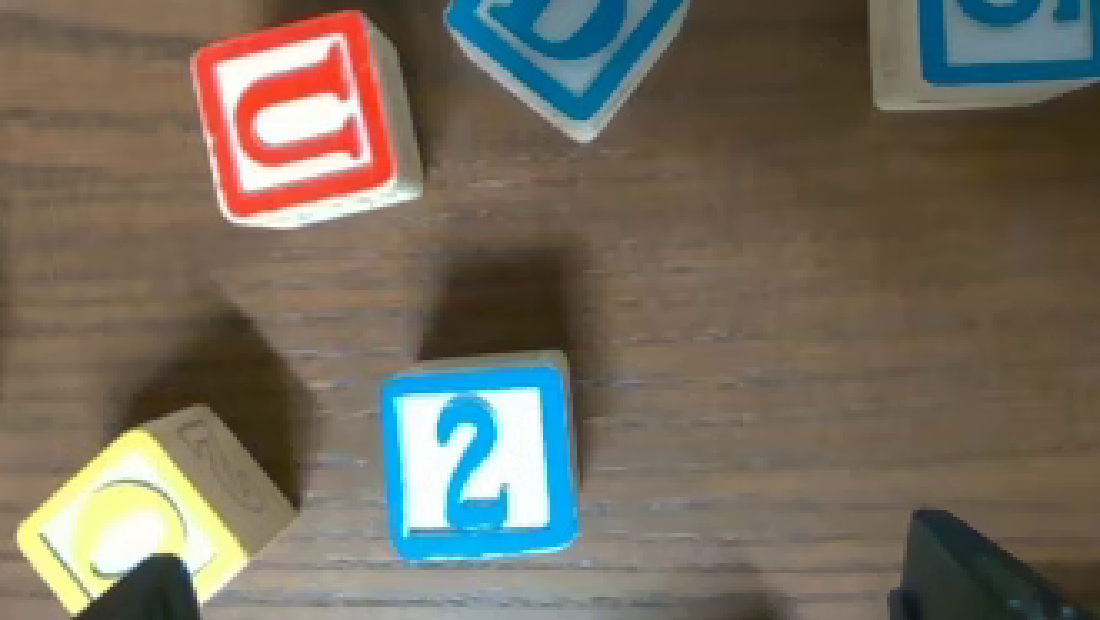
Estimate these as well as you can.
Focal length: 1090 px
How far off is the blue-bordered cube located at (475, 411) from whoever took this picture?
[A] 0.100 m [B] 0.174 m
B
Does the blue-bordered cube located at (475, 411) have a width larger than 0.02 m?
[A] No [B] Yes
B
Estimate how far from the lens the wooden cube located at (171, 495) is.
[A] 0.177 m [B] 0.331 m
A
